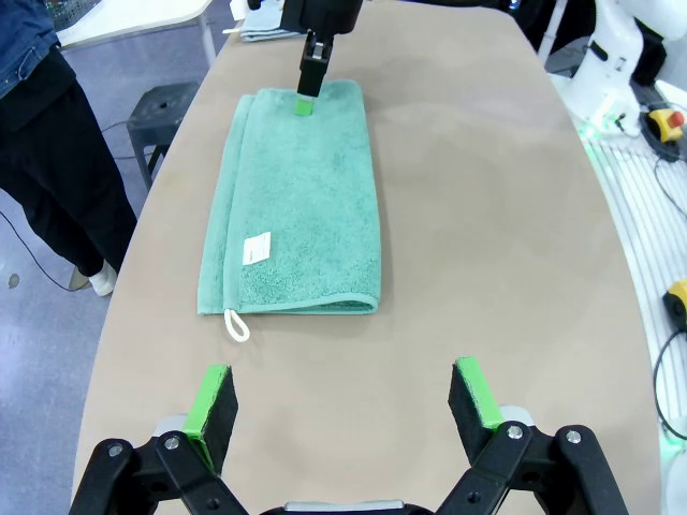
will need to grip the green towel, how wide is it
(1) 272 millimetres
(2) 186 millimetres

2

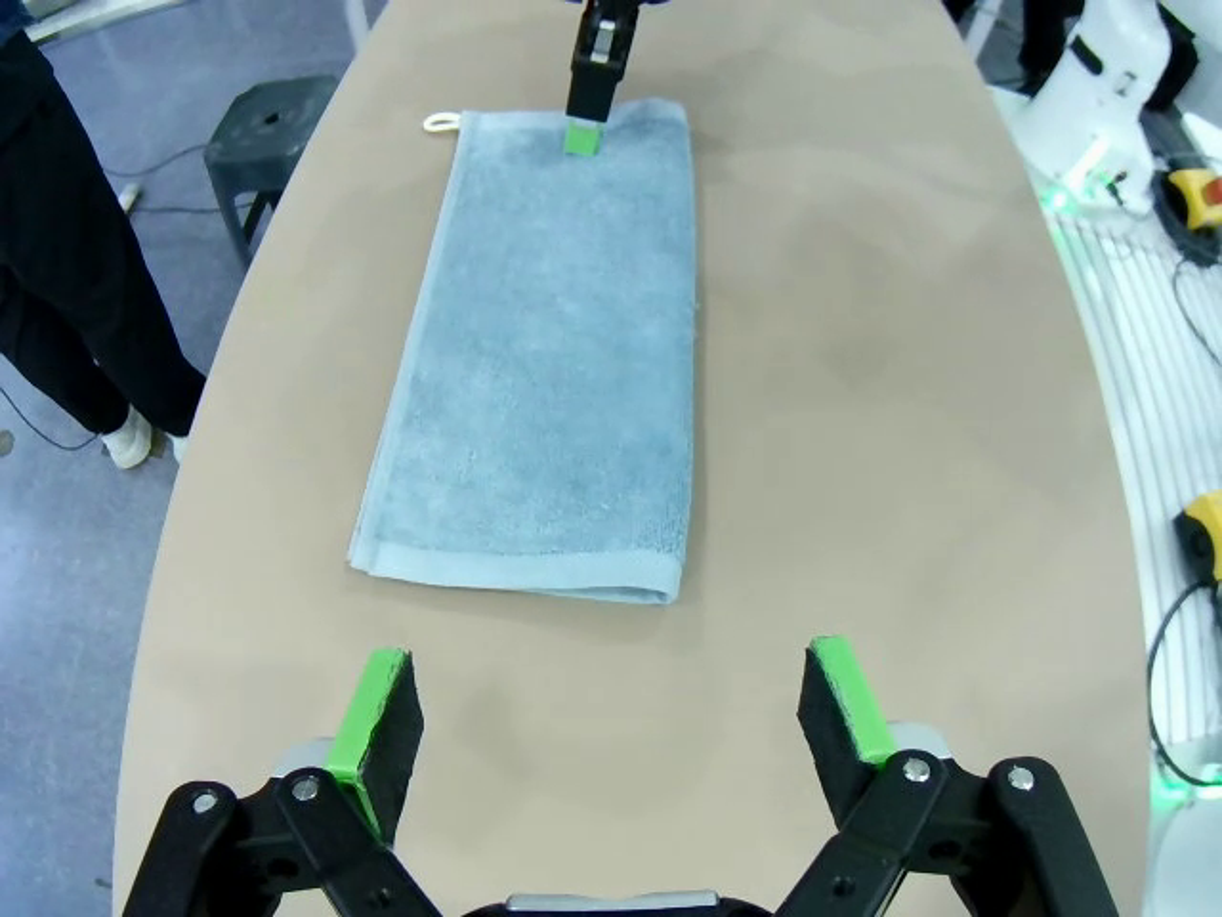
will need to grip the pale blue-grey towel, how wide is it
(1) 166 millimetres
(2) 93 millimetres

1

